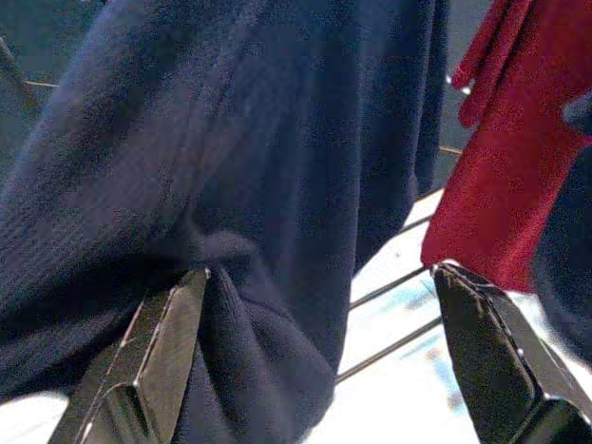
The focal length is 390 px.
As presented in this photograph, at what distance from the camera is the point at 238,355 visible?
0.121 meters

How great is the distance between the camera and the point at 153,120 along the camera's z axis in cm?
7.8

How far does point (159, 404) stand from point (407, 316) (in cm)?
90.4

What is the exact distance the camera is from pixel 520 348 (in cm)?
7.2

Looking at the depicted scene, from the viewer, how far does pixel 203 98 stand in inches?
3.42

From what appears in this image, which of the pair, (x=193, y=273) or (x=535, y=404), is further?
(x=193, y=273)

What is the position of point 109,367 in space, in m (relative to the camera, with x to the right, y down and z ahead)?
(-0.034, 0.026, 0.070)

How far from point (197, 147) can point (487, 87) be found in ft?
1.871

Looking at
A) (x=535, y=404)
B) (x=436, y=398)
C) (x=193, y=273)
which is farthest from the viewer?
(x=436, y=398)

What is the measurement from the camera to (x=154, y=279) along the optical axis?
0.298 feet

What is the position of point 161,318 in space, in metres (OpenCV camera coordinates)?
(-0.027, 0.020, 0.078)

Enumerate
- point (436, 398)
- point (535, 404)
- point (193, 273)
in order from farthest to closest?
point (436, 398), point (193, 273), point (535, 404)

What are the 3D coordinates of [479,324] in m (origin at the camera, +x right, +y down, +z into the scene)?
(0.041, 0.023, 0.085)

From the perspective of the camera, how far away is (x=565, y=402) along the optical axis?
62 millimetres

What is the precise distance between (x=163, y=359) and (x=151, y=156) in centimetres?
4.1

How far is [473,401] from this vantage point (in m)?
0.086

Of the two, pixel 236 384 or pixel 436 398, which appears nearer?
pixel 236 384

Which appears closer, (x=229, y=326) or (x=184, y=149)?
(x=184, y=149)

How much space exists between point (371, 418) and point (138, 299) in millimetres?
854

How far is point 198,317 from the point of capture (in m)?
0.093

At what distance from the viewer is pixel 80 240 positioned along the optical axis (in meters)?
0.073

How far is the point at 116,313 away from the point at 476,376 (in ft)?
0.265

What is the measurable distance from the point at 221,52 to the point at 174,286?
54mm
